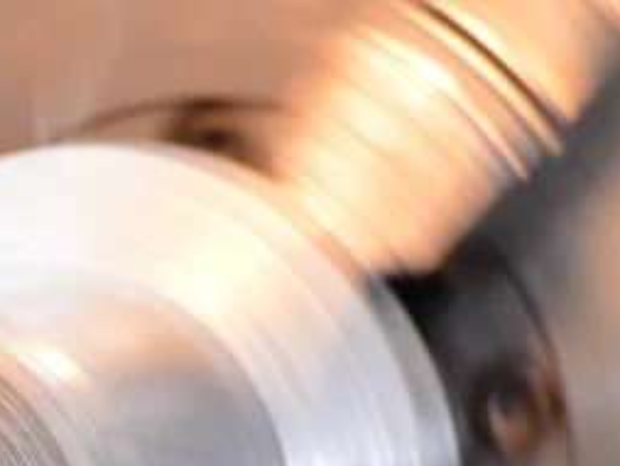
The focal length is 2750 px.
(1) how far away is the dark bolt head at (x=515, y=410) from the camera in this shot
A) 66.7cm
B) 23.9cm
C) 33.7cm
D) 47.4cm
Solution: D)
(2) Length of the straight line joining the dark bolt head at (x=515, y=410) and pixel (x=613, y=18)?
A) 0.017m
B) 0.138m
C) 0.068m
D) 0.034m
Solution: C)
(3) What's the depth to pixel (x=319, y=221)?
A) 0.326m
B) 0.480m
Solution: B)
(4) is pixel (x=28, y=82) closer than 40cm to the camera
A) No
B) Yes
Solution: A)
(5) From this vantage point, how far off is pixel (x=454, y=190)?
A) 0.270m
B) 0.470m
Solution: B)
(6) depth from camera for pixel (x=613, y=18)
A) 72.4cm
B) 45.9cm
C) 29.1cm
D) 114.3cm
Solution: B)
